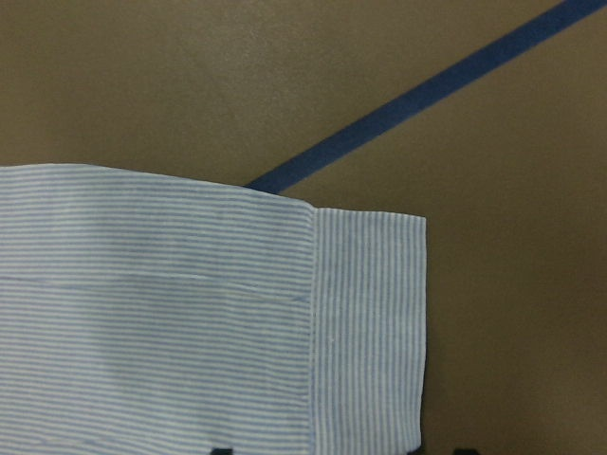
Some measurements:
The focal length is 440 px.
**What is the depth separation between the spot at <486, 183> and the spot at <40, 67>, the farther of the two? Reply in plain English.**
The offset in depth of the spot at <40, 67> relative to the spot at <486, 183> is 3.0 cm.

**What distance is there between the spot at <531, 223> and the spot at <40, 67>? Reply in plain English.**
From the spot at <531, 223> to the spot at <40, 67> it is 22.5 cm.

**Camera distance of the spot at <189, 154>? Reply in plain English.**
From the lens, the spot at <189, 154> is about 19.0 cm away.

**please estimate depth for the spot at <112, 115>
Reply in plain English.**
Seen from the camera, the spot at <112, 115> lies at a depth of 19.6 cm.

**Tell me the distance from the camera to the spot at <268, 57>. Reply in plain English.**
From the lens, the spot at <268, 57> is about 18.8 cm away.

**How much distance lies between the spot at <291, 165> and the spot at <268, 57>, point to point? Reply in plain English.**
Taking depth into account, the spot at <291, 165> and the spot at <268, 57> are 4.8 cm apart.

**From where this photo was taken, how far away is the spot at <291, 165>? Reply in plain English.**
The spot at <291, 165> has a depth from the camera of 18.4 cm.

